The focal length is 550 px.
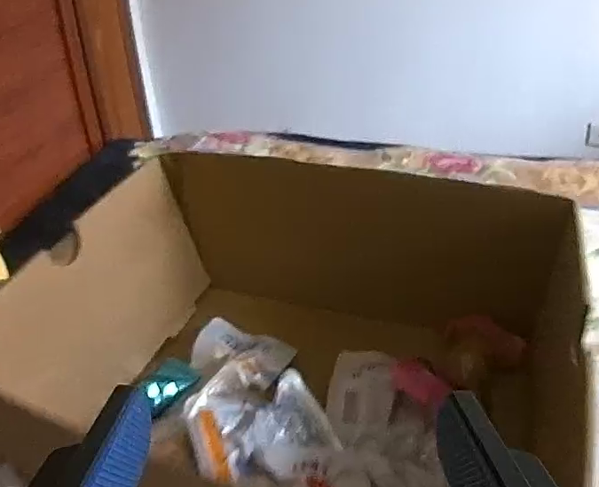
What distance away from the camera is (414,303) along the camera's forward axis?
393 millimetres

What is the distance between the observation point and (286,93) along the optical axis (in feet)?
6.89

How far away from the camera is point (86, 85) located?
1129 millimetres

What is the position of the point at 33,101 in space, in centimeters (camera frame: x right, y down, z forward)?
(-54.1, -29.2, 99.5)

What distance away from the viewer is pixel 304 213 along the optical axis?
0.39 meters

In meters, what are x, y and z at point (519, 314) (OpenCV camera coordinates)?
(0.155, 0.050, 0.361)

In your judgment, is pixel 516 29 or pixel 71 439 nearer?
pixel 71 439

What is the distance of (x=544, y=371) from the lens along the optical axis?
0.937 feet

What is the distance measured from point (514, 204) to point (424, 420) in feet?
0.48

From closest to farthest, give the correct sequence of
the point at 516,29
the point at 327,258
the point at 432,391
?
the point at 432,391
the point at 327,258
the point at 516,29

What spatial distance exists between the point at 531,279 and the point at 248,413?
20.4cm

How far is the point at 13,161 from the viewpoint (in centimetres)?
96.4

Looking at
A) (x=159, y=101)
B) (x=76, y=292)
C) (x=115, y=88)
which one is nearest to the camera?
(x=76, y=292)

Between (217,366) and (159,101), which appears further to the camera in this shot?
(159,101)

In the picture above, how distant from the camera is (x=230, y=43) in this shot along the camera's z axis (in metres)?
2.06

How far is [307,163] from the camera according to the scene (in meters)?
0.37

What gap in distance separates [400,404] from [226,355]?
0.12m

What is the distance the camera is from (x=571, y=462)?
182 mm

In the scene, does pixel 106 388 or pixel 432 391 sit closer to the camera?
pixel 432 391

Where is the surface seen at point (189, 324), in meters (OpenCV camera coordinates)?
(-0.087, 0.064, 0.425)

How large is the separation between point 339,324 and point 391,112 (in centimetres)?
171.2

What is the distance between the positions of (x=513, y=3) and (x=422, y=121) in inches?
22.35
